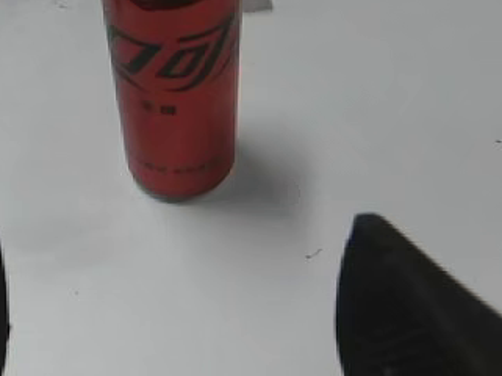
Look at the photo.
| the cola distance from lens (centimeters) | 28.9 |
